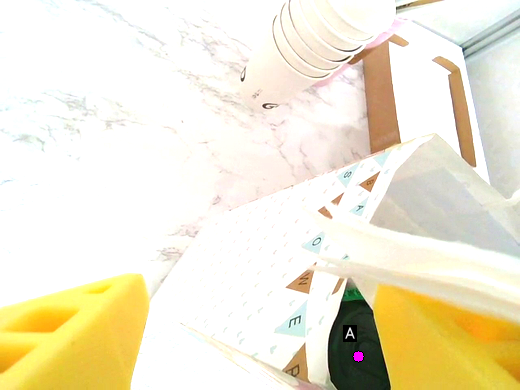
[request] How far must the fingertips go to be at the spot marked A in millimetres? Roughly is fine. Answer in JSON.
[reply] {"estimate_mm": 199}
